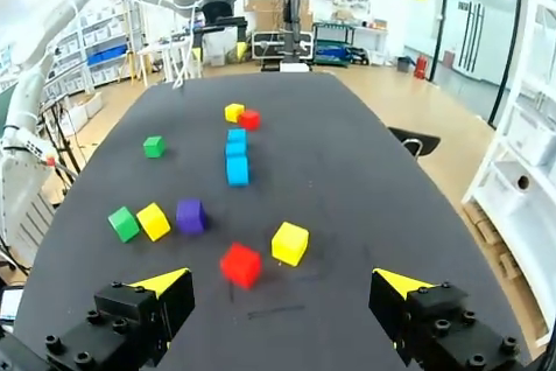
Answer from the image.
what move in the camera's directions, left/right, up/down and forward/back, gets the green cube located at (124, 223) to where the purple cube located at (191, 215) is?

9.5 centimetres right, 1.3 centimetres up, 1.5 centimetres forward

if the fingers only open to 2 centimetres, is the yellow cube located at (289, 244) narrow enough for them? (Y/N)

N

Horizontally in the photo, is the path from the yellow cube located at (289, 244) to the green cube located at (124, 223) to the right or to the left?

Left

